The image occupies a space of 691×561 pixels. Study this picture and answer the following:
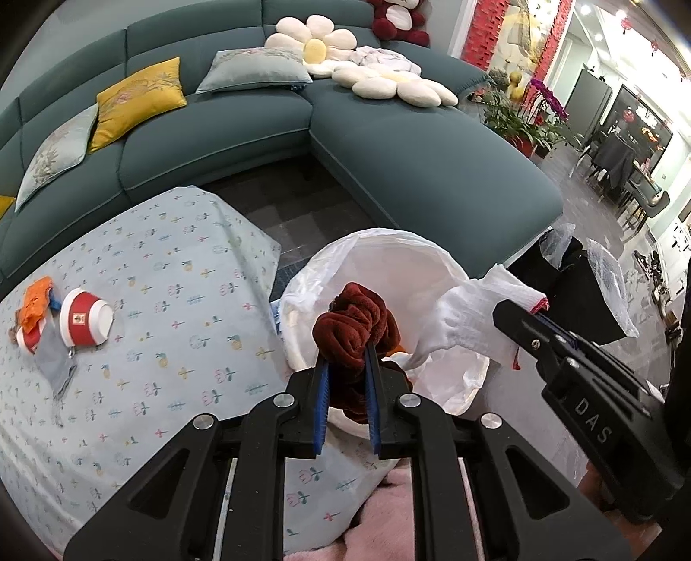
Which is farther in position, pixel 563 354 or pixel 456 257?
pixel 456 257

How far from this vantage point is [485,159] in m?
0.669

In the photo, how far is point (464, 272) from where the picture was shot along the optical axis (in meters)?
0.336

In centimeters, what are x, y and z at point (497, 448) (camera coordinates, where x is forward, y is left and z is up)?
(5.1, -4.0, -4.4)

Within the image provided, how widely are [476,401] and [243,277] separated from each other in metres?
0.494

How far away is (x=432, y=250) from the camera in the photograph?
1.143ft

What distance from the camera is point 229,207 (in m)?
0.453

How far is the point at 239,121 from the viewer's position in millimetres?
700

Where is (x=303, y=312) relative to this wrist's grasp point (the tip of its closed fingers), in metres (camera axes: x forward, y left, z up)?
(0.152, 0.046, 0.000)

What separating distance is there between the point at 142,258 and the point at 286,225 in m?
0.686

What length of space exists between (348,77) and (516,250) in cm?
84.1

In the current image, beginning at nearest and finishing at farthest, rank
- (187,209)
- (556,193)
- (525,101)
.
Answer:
(187,209) < (556,193) < (525,101)

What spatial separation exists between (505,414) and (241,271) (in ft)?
1.778

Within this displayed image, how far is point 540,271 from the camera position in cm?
72.4

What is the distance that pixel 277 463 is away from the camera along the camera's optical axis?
57mm

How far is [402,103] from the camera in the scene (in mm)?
772

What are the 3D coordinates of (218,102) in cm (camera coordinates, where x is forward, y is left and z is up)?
(69.8, 44.8, 62.5)

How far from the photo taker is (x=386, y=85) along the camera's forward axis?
74.8 cm

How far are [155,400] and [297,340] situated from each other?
0.185 meters

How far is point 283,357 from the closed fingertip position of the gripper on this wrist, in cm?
16.7

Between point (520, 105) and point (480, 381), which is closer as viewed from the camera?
point (480, 381)

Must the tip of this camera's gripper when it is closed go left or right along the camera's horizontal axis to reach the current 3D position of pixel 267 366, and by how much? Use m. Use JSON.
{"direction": "left", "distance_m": 0.084}

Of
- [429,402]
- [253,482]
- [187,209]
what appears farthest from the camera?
[187,209]

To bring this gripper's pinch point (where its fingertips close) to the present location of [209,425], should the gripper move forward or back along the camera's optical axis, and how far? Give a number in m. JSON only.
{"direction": "back", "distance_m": 0.067}

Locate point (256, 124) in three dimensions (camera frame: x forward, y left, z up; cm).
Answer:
(72.9, 29.6, 51.2)

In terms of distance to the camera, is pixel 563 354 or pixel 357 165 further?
pixel 357 165

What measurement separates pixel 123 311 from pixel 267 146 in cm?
74.2
